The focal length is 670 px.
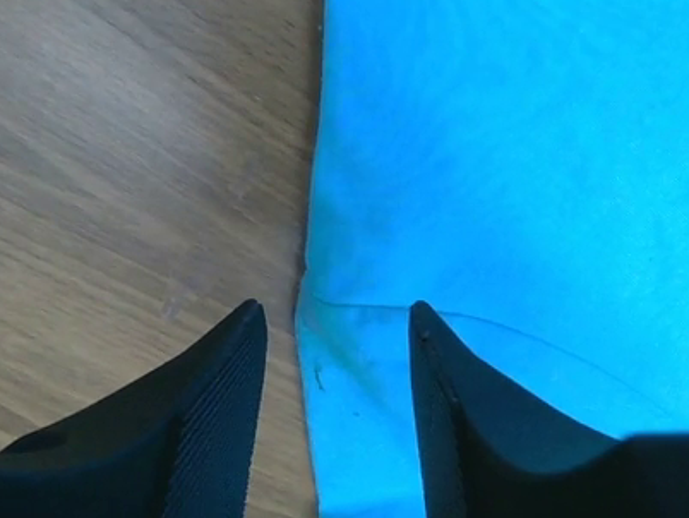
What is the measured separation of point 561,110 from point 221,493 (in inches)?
4.74

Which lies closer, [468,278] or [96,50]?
[96,50]

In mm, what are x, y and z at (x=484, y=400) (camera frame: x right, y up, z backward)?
(19, -19, -90)

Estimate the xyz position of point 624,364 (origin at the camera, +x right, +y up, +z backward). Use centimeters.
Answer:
(8.5, -3.2, -20.2)

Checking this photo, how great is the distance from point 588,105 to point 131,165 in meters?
0.12

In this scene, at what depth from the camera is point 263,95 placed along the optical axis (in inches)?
6.33

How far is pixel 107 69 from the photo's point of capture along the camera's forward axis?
15.5 cm

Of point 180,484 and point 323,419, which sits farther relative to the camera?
point 323,419

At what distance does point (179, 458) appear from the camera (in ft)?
0.27

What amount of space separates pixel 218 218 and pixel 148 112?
32 mm

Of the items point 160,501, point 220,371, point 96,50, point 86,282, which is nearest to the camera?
point 160,501

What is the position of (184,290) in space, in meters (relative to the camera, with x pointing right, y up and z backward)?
(-0.043, -0.008, -0.182)

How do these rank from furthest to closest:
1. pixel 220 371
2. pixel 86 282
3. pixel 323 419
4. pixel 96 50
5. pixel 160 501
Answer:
pixel 323 419 > pixel 86 282 > pixel 96 50 > pixel 220 371 > pixel 160 501

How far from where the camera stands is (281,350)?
0.633 feet

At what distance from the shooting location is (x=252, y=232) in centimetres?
17.6

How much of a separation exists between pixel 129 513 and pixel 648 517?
5.0cm

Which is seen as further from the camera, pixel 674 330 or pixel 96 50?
pixel 674 330

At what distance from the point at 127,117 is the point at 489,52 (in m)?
0.09

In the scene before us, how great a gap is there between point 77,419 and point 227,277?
0.10 metres

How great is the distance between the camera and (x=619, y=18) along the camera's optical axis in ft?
0.52

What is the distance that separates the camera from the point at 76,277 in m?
0.18

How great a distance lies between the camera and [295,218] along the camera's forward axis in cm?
17.5

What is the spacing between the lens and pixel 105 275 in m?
0.18
